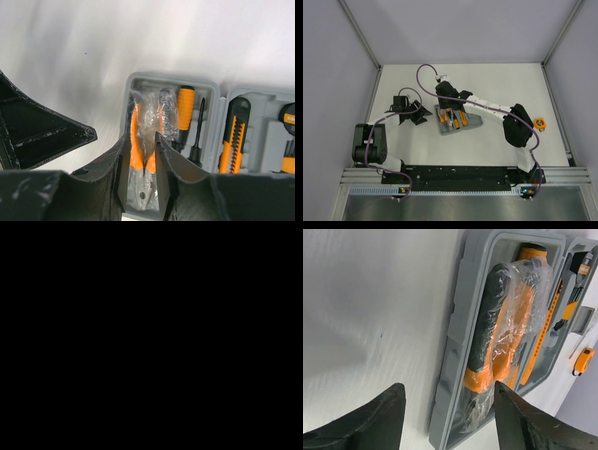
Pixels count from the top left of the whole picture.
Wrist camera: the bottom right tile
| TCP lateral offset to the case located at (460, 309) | 0.8 cm right |
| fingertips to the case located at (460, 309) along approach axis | 5.4 cm |
